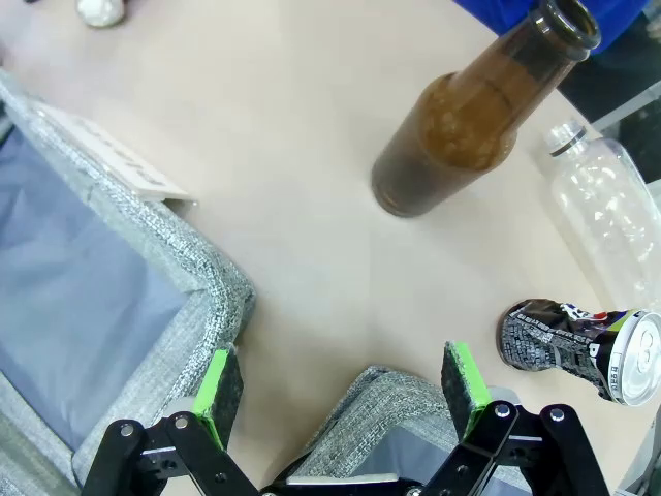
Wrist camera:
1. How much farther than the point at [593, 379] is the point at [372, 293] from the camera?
Relative to the camera, the point at [372, 293] is deeper than the point at [593, 379] by 8.8 cm.
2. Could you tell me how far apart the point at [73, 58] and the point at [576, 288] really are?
Going straight from the point at [73, 58] to the point at [576, 288] covers 50.5 cm.
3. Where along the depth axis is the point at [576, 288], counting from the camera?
From the lens, the point at [576, 288] is about 29.0 cm away.
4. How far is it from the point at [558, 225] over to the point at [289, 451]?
Going straight from the point at [558, 225] to the point at [289, 451] covers 29.0 cm.
